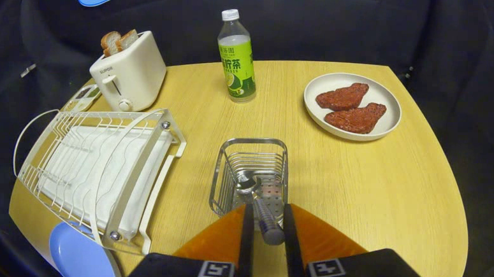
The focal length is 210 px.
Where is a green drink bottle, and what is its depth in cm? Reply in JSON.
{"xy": [237, 60], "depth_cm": 35.5}
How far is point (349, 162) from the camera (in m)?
0.304
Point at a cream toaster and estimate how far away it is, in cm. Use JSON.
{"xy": [130, 72], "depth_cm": 35.1}
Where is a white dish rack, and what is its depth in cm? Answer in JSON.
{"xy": [98, 169], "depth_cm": 29.2}
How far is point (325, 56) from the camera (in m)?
0.657
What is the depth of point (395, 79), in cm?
47.4
